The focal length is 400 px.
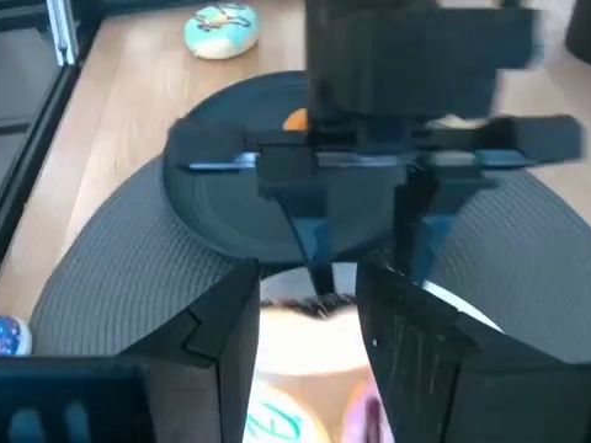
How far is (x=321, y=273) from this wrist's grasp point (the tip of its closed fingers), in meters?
0.08

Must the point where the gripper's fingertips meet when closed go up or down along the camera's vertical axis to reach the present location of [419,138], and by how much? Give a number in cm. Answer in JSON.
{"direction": "up", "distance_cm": 5.7}

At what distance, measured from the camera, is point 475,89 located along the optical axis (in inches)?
4.98

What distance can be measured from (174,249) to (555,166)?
11.54 inches

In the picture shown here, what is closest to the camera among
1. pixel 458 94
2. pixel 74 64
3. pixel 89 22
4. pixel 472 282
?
pixel 458 94

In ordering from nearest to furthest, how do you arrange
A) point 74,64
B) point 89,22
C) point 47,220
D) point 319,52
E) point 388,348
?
point 388,348, point 319,52, point 47,220, point 74,64, point 89,22

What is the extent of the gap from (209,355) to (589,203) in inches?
12.64

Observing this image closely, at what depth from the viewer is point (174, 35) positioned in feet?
1.56

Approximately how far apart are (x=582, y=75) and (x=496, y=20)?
33.4cm

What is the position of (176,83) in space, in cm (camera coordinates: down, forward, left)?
(-14.7, 41.5, 12.6)

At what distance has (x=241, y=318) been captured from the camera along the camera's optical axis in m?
0.08

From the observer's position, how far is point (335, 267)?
9.48 inches

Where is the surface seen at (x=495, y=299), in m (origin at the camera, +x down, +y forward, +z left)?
(0.048, 0.251, -0.121)

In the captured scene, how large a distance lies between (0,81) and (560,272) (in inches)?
23.39

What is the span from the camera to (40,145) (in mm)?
370

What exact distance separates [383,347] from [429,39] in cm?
9.0

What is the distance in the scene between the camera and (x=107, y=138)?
0.37 metres

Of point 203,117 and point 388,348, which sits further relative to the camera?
point 203,117

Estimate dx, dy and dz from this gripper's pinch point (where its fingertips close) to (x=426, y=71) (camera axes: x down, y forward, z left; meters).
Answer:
(-0.064, 0.014, -0.037)

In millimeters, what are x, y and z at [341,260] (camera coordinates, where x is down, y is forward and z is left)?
(24, 248, -28)

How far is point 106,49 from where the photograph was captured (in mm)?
470

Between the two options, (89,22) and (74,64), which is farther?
(89,22)

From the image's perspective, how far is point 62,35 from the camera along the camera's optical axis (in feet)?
1.49

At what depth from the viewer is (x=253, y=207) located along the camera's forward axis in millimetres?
293

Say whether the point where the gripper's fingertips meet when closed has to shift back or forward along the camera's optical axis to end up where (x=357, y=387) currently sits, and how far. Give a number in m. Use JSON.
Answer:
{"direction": "forward", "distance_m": 0.086}

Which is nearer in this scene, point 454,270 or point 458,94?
point 458,94

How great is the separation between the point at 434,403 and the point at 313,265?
12.2 cm
